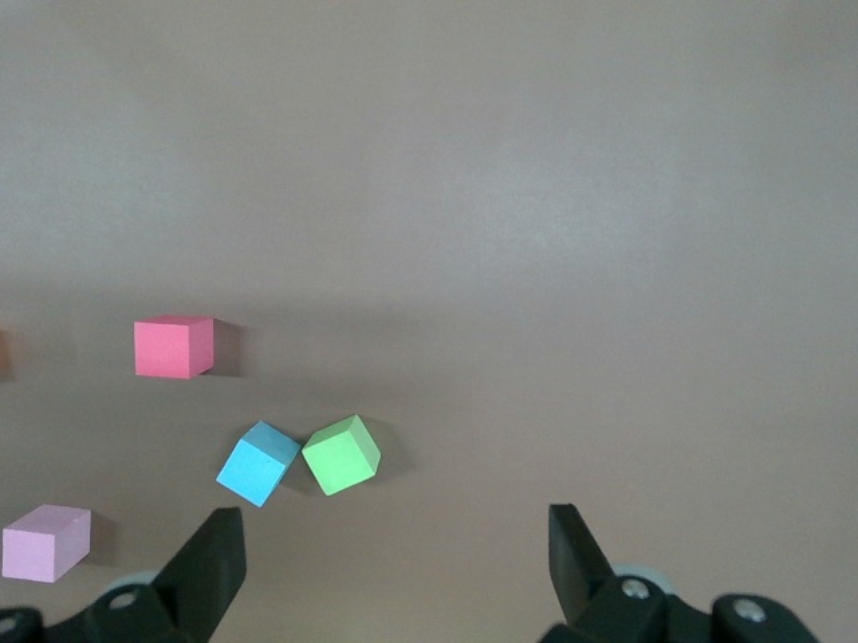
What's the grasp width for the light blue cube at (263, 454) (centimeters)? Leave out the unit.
6.2

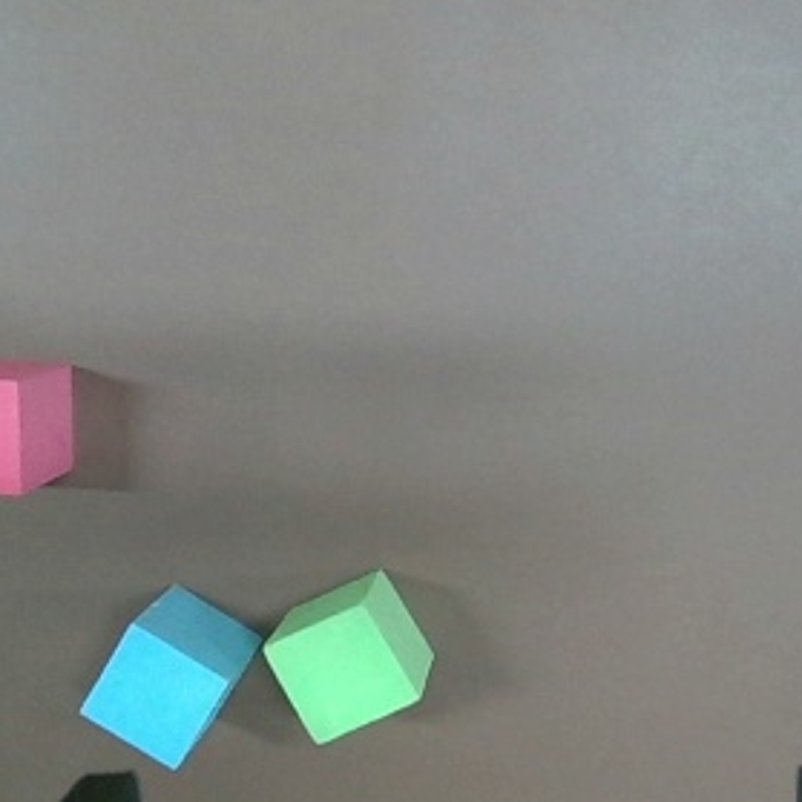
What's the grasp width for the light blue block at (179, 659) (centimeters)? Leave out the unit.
5.9

